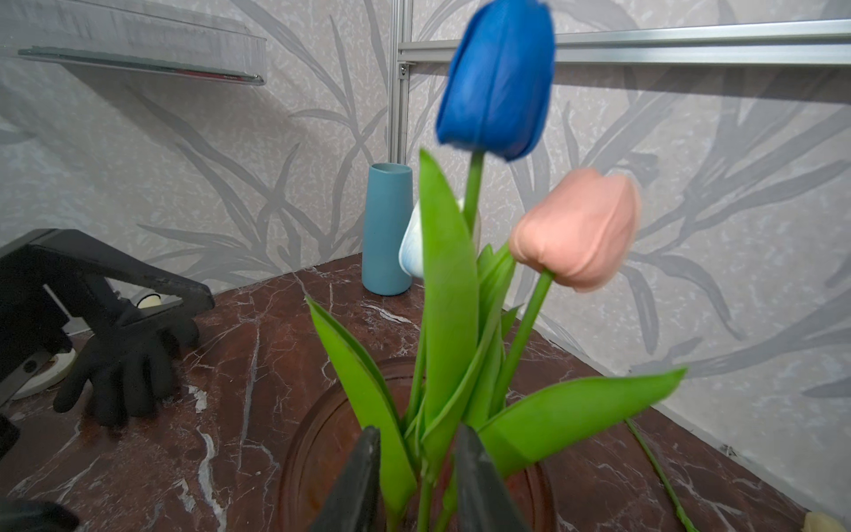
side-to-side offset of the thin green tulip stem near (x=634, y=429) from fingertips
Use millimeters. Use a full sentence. I need to move sideways to line up with the thin green tulip stem near (x=634, y=429), and the move is 268 millimeters to the right.
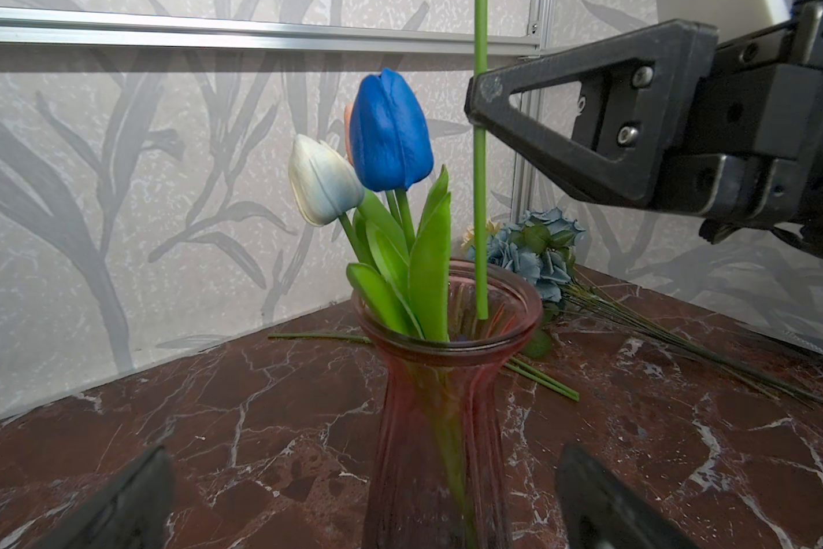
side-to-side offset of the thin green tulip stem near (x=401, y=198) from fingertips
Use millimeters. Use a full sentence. I need to move sideways to line up with the thin green tulip stem near (x=401, y=198), and the move is 16 millimeters to the right.
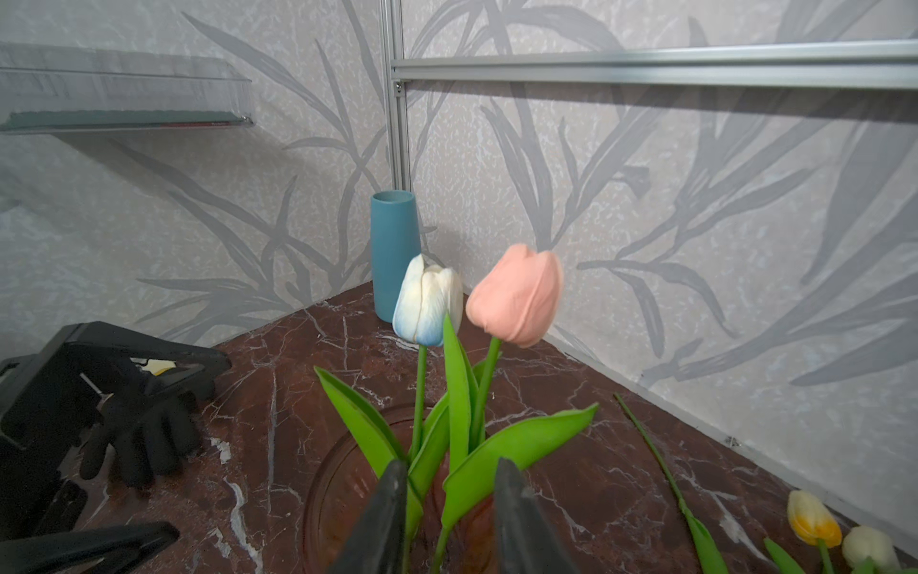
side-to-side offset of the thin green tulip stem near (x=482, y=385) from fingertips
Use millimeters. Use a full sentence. I need to move sideways to line up with the thin green tulip stem near (x=482, y=385), and the move is 16 millimeters to the right.
